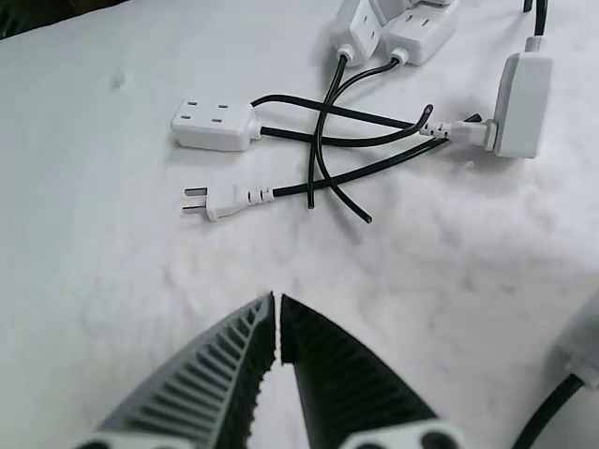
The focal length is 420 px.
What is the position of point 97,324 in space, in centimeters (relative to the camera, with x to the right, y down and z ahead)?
(-10.8, 5.4, 22.8)

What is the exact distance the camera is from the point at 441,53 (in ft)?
0.910

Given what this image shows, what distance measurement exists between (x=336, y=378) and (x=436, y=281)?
12.0cm

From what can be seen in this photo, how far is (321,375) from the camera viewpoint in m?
0.098

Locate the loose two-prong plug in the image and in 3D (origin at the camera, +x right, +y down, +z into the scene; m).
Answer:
(219, 199), at (-0.045, -0.014, 0.239)

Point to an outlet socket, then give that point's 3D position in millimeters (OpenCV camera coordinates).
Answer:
[214,126], at (-52, -60, 260)

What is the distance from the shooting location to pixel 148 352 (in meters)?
0.214

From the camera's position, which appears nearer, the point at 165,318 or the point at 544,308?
the point at 544,308

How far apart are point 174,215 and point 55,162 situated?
0.114 meters

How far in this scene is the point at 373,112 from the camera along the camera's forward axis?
0.264 metres

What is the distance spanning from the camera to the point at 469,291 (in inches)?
7.72

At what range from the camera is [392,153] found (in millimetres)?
245

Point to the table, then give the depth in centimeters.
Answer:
(103, 270), 24.5 centimeters

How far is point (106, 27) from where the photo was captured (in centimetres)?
38.1

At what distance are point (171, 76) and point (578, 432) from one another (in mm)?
325

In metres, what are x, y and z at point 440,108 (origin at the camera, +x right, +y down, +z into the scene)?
(0.084, -0.070, 0.254)

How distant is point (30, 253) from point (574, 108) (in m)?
0.330

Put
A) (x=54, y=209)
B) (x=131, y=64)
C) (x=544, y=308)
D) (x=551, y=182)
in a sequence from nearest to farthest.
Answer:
(x=544, y=308) → (x=551, y=182) → (x=54, y=209) → (x=131, y=64)

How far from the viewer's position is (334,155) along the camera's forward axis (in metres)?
0.253
